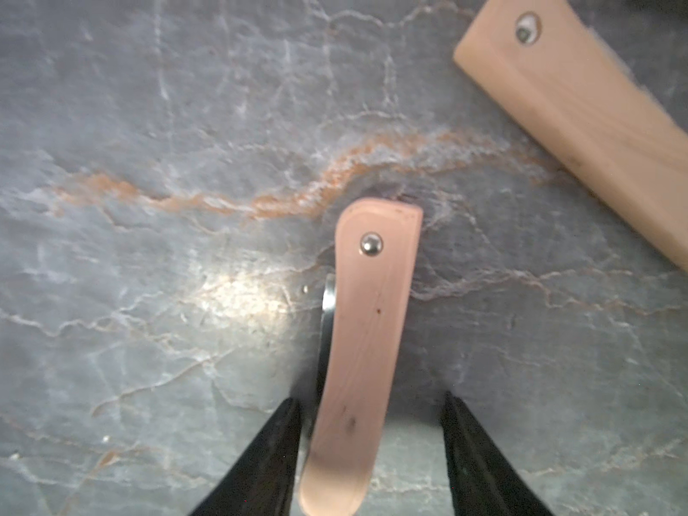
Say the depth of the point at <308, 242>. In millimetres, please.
82 mm or so.

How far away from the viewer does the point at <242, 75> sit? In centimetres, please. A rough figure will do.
7 cm, roughly.

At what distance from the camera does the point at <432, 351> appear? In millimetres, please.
Maybe 87 mm.

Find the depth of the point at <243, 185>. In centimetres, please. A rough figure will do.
8 cm from the camera.

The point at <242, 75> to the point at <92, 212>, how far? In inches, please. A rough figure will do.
Approximately 2 in.

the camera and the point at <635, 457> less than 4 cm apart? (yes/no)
no

